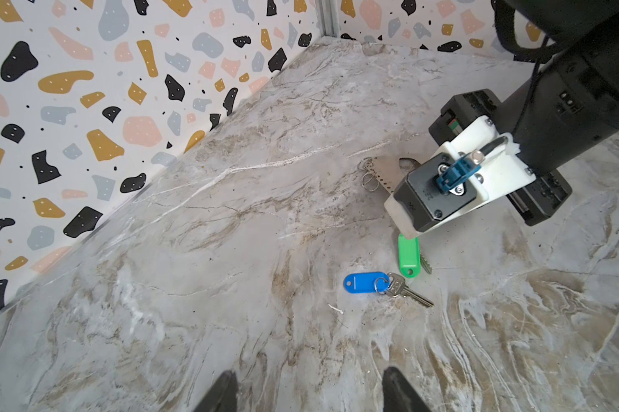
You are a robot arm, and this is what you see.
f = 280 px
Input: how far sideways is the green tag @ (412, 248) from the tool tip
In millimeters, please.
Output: right: 118 millimeters
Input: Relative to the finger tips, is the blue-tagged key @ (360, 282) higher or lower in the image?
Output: higher
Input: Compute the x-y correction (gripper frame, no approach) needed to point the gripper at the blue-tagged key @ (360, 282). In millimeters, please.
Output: right: 62 millimeters, down: 97 millimeters
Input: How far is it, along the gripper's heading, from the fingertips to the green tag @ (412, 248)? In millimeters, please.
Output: 198 millimeters
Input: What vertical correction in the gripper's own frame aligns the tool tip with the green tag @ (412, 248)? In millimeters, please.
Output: down: 64 millimeters
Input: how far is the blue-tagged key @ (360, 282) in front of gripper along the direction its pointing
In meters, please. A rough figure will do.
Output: 0.18 meters
